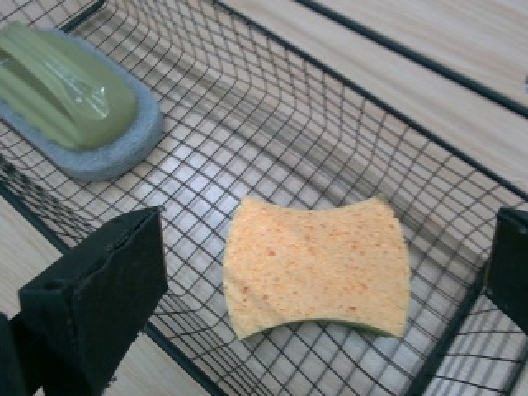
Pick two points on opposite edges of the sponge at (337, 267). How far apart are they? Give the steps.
Physical size ≈ 9.9 cm
Endpoints: (223, 267), (410, 267)
Size in the image = 410 − 223 = 187 px
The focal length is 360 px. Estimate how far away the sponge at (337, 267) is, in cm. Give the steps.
Distance = focal length × physical size ÷ size in the image = 360 × 9.9 ÷ 187 = 19.1 cm
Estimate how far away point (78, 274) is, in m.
0.060
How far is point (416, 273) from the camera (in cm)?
21.8
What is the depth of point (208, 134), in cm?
25.7
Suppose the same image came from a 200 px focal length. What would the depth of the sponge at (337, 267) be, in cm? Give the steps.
Distance = focal length × physical size ÷ size in the image = 200 × 9.9 ÷ 187 = 10.6 cm
